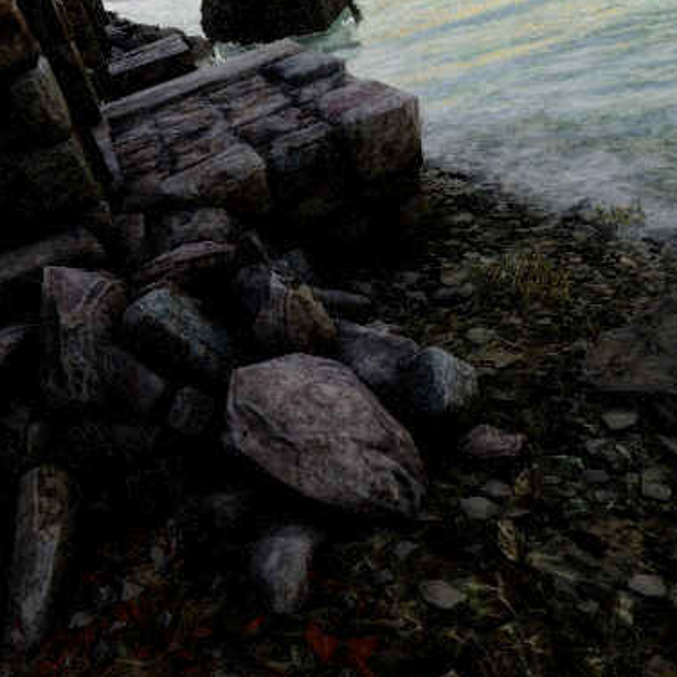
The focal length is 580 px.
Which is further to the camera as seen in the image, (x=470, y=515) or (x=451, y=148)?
(x=451, y=148)

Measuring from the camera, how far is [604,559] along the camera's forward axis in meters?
2.22

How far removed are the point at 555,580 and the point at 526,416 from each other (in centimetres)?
101

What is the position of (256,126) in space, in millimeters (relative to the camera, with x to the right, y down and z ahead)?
(-697, -1672, 4956)

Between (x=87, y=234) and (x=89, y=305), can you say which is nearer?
(x=89, y=305)

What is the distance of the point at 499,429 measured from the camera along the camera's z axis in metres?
2.70

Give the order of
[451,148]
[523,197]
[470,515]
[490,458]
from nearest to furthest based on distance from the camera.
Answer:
[470,515] → [490,458] → [523,197] → [451,148]

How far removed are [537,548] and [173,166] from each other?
385 centimetres

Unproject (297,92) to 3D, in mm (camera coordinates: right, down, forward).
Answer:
(-395, -2099, 5444)

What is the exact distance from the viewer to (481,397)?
3217 millimetres

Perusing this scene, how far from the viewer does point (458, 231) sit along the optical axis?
562cm

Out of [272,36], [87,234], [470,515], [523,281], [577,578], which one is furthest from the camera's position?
[272,36]

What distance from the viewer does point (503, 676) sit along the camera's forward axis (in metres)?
1.77

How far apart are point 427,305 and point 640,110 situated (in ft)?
20.3

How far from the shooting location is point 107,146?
17.2 ft

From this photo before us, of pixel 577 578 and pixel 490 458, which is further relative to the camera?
pixel 490 458

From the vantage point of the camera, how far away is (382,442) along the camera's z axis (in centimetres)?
246

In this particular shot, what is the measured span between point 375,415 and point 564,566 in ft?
3.10

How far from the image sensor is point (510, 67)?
13364mm

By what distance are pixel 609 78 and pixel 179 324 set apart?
10679 mm

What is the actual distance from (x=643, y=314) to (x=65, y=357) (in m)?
3.29

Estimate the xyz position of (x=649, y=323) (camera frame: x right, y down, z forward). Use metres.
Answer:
(1.77, -0.05, 3.63)

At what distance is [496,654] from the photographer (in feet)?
6.04
